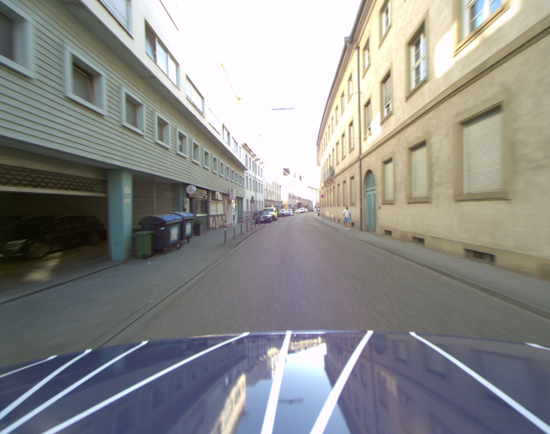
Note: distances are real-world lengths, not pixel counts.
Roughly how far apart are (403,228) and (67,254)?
14.1m

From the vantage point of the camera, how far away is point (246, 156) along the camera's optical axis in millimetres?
32689

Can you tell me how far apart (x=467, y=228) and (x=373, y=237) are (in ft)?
22.1

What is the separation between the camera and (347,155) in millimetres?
19554

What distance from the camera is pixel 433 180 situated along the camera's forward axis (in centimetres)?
756

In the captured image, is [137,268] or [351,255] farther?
[351,255]

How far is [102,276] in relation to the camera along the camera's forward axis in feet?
22.8

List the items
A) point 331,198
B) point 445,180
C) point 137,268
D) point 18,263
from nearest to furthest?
1. point 445,180
2. point 137,268
3. point 18,263
4. point 331,198

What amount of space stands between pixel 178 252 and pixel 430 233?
30.8ft

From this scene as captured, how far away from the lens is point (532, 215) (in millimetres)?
4490

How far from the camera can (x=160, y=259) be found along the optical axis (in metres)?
9.05

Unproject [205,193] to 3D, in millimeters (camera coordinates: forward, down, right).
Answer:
(16129, -1542, -4519)

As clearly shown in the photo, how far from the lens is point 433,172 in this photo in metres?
7.55

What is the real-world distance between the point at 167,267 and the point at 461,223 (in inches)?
342

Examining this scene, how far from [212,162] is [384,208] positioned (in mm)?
11595

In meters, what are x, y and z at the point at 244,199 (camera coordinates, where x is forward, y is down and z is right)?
(30.02, -2.23, -3.70)

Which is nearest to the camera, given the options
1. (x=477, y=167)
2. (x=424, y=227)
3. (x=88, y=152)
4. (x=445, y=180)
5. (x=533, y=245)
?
(x=533, y=245)

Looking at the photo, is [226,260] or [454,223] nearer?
[454,223]

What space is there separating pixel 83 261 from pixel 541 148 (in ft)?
43.3

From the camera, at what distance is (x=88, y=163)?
6.47 m

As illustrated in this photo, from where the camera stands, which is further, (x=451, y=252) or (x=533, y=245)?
(x=451, y=252)

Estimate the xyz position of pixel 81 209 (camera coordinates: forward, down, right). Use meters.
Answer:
(13.24, -0.43, -10.07)

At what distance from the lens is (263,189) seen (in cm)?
4363
